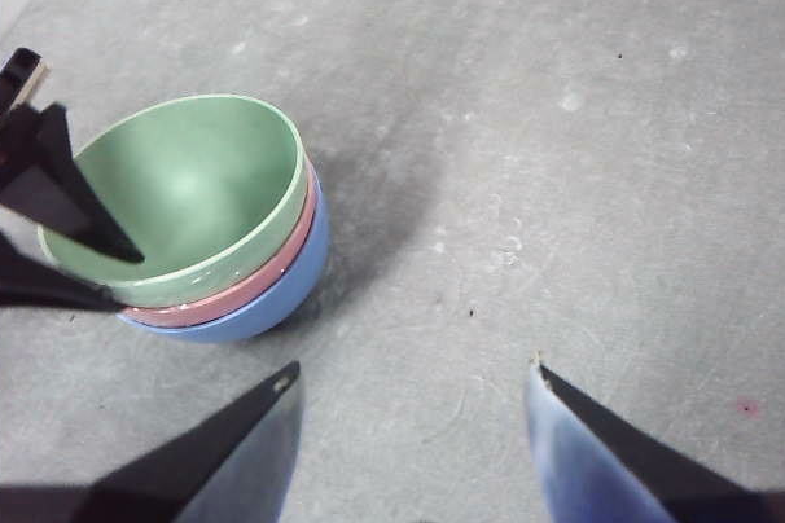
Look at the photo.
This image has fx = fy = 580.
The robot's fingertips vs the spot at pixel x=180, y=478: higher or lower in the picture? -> Higher
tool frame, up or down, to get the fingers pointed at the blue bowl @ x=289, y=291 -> Down
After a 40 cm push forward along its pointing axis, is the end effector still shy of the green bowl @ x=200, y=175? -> No
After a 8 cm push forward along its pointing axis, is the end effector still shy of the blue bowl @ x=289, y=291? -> Yes
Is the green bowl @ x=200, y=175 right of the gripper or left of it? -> Left
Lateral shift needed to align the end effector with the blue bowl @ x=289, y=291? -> 2.8 in left
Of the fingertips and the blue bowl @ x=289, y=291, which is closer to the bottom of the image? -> The fingertips
